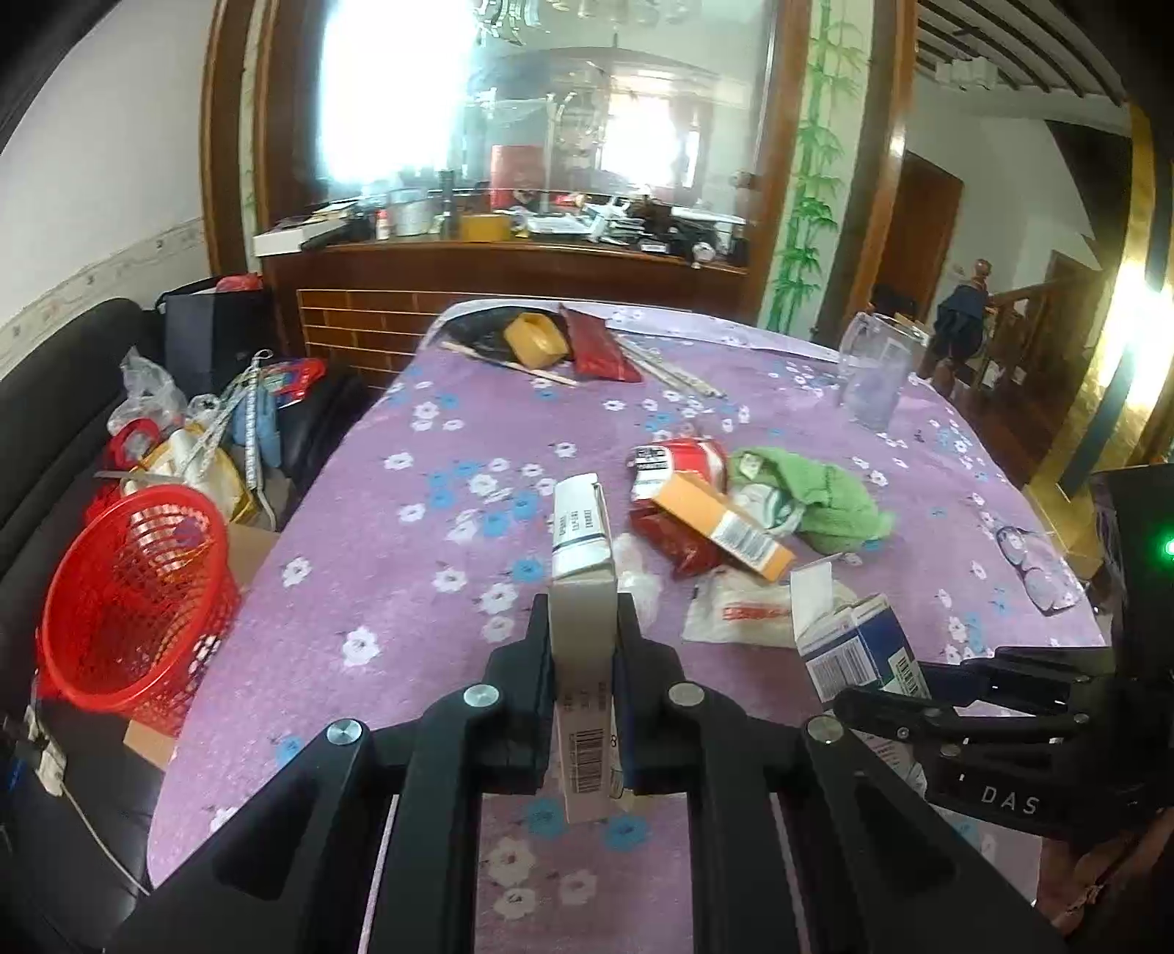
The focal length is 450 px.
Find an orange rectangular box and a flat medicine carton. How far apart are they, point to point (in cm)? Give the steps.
Orange rectangular box: pixel (722, 525), depth ≈ 29.3 cm
Flat medicine carton: pixel (583, 588), depth ≈ 8.6 cm
Offset in the image plane ≈ 9.3 cm
Depth offset = 29.3 - 8.6 = 20.7 cm
Total distance = sqrt(offset in the image plane^2 + depth offset^2) = sqrt(9.3^2 + 20.7^2) = 22.7 cm
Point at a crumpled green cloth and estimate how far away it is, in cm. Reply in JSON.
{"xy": [821, 492], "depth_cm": 32.4}
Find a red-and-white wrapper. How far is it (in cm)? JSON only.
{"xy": [671, 456], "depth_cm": 36.3}
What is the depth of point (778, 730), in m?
0.07
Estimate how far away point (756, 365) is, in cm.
63.9
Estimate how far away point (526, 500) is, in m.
0.34
